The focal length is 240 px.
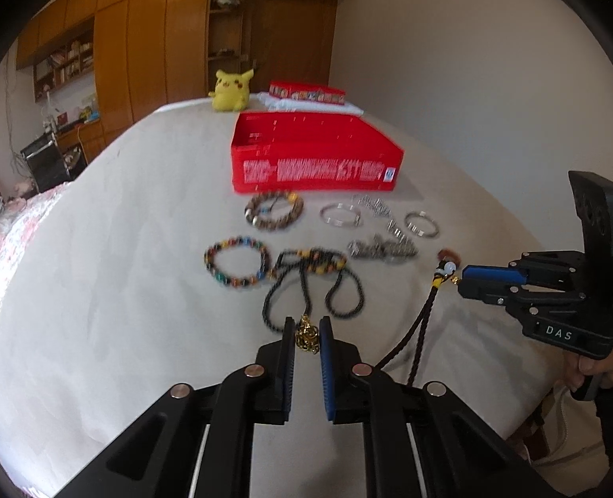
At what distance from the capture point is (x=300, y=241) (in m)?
0.261

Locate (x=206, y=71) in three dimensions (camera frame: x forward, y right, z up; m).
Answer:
(1.564, -0.866, 1.564)

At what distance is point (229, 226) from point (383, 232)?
184 mm

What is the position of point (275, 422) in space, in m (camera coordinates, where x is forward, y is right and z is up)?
(0.061, -0.010, -0.054)

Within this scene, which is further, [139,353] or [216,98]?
[216,98]

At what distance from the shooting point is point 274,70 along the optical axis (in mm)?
2186

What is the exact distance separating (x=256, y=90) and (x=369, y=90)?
133.7cm

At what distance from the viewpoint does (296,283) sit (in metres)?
0.218

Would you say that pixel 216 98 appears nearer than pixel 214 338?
No

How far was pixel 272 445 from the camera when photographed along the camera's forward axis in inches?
4.61

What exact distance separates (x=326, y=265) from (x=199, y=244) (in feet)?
0.446

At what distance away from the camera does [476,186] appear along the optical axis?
1.543 feet

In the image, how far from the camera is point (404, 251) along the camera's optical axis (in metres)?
0.256

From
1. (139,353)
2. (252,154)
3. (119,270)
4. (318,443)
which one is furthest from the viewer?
(252,154)

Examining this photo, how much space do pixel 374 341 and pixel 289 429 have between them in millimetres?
96

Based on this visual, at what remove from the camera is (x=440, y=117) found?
1079mm

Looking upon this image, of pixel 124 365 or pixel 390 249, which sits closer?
pixel 124 365

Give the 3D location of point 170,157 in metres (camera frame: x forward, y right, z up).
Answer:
(0.415, -0.275, 0.191)

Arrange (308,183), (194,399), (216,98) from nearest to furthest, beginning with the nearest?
(194,399)
(308,183)
(216,98)

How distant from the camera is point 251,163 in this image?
29.3cm

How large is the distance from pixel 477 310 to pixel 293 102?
0.803 m

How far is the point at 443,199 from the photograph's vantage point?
377 mm

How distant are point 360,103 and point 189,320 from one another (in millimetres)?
2263
